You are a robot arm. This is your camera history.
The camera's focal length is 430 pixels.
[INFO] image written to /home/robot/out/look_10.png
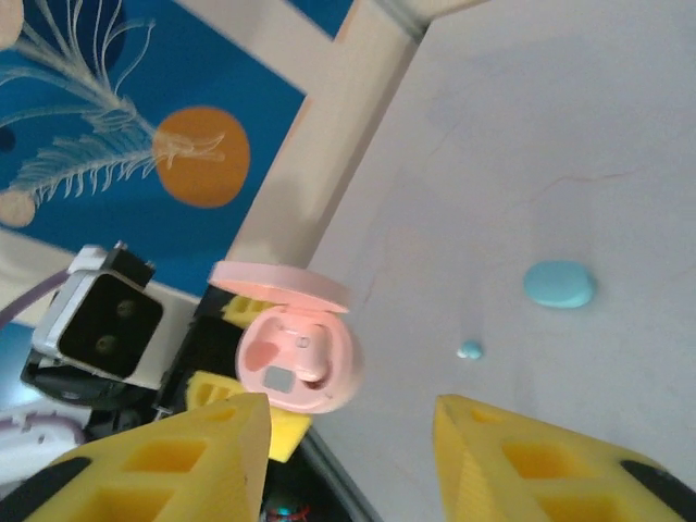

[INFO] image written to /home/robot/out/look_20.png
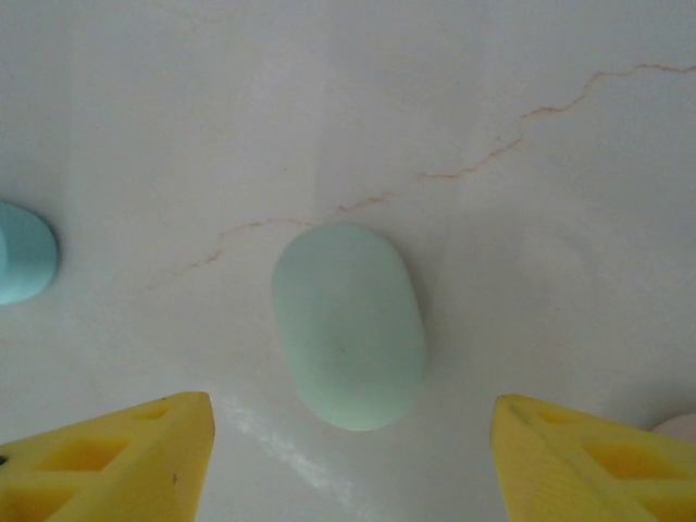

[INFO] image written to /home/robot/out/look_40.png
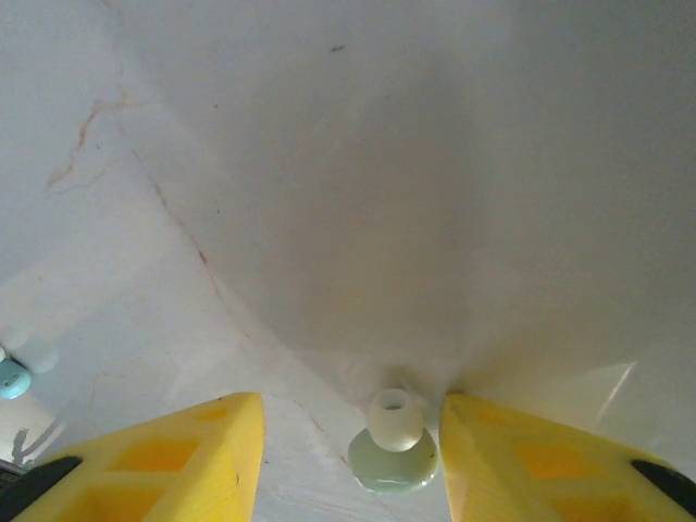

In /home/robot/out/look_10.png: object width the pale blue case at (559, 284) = 4cm
